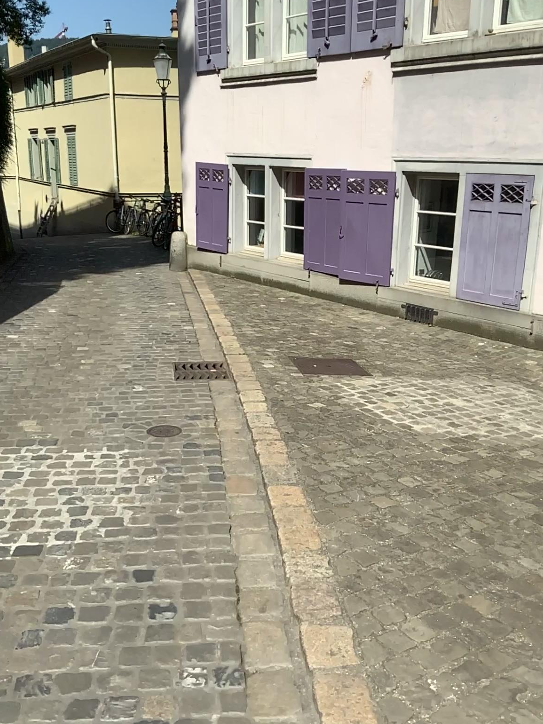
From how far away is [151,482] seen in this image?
3.32m

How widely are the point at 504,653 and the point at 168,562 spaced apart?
1139mm

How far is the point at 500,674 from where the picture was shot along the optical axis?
207 cm

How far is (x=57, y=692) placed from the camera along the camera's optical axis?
77.2 inches

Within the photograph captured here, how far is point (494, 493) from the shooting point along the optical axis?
10.9 ft

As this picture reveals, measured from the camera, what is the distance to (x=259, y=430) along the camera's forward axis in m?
4.03

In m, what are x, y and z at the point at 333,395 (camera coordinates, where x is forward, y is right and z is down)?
(4.71, 0.39, 0.21)

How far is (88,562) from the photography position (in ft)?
8.55

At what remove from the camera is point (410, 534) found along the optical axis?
9.33 ft

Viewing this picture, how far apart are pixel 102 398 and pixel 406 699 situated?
314 cm

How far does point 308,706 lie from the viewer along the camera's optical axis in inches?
76.4

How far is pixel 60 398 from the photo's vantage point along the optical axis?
4.64 meters

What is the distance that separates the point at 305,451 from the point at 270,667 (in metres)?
1.65

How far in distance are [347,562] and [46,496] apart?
1.33 meters

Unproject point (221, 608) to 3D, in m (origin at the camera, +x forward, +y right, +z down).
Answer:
(2.36, -0.16, 0.78)

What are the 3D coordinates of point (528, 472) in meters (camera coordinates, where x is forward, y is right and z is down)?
(3.61, 1.24, 0.53)

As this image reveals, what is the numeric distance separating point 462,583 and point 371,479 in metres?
0.88

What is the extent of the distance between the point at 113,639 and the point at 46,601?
12.3 inches
